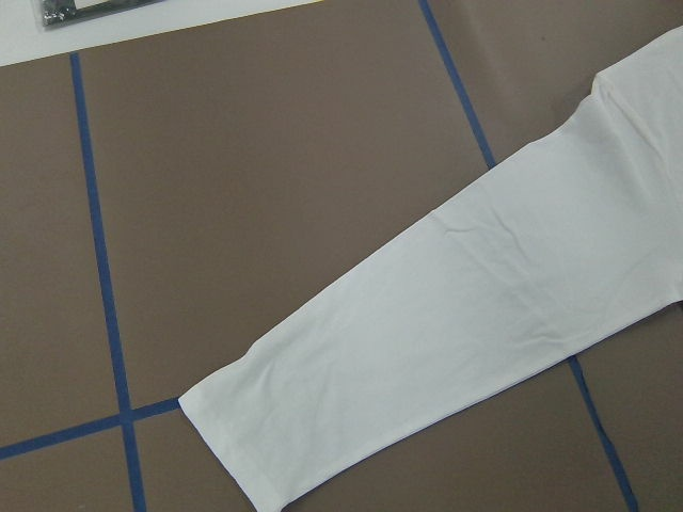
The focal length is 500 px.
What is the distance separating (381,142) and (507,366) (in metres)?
0.257

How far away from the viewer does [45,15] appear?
68.0 cm

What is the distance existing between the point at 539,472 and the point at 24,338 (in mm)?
471

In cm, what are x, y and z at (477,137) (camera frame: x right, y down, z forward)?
(14.5, -13.1, 53.1)

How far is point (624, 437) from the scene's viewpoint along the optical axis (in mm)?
441

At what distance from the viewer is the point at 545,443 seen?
437 mm

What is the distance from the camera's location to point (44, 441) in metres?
0.420

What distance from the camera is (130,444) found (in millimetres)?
422

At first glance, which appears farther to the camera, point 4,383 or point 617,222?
point 617,222

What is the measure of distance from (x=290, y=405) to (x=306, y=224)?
0.567 feet

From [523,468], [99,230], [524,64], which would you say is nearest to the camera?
[523,468]

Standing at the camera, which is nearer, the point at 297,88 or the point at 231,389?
the point at 231,389

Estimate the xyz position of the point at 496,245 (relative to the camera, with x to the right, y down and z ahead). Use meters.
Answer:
(0.153, -0.013, 0.492)

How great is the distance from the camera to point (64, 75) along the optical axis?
0.533 m

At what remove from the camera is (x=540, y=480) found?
0.427 meters

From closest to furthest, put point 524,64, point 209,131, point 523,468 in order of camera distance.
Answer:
1. point 523,468
2. point 209,131
3. point 524,64

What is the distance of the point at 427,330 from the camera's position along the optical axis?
1.519 ft

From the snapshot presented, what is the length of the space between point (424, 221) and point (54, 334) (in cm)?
36.1

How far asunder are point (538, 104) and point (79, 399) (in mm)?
546

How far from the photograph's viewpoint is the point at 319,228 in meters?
0.491

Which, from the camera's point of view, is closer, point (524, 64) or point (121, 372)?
point (121, 372)

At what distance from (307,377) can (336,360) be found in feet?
0.098

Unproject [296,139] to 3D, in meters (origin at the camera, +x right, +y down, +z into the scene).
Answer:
(-0.048, -0.126, 0.521)
